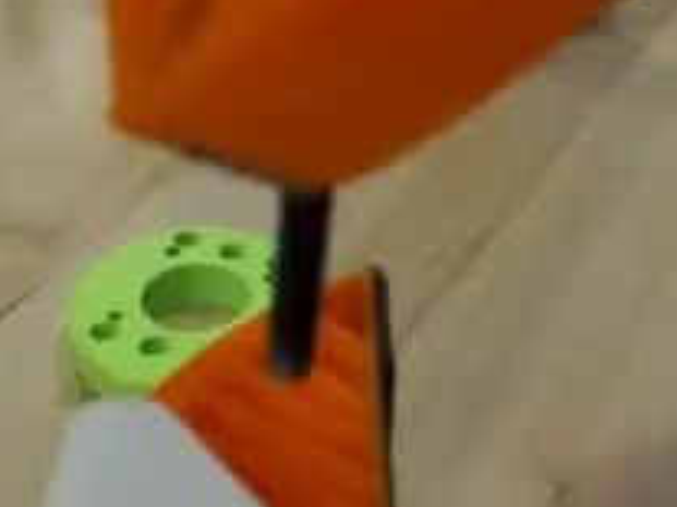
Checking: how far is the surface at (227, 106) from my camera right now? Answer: From where the picture was taken, the surface at (227, 106) is about 8.8 cm away.
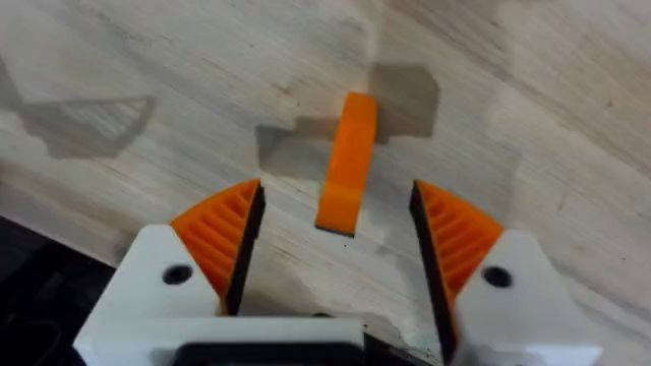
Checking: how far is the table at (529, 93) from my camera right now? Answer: From where the picture was taken, the table at (529, 93) is about 22.5 cm away.
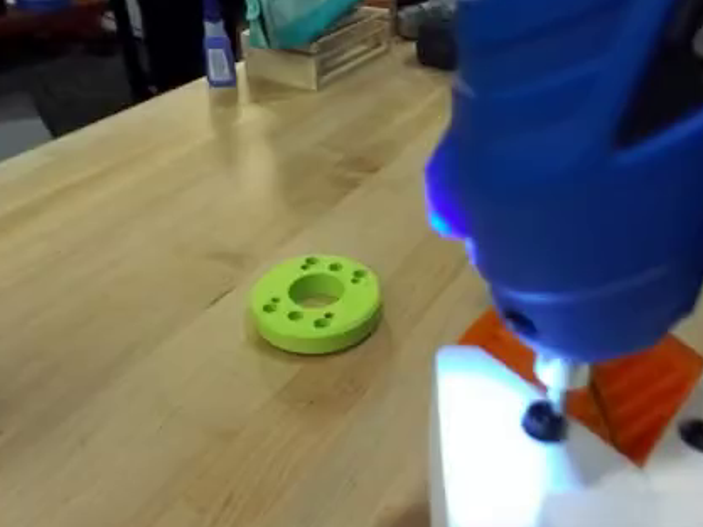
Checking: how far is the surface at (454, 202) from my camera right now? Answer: From where the picture was taken, the surface at (454, 202) is about 11.7 cm away.
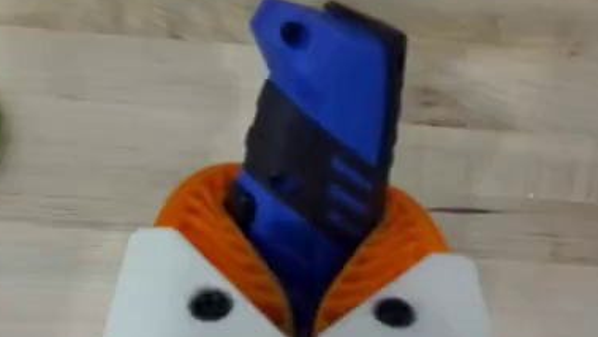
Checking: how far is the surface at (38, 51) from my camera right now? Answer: From where the picture was taken, the surface at (38, 51) is about 39.1 cm away.
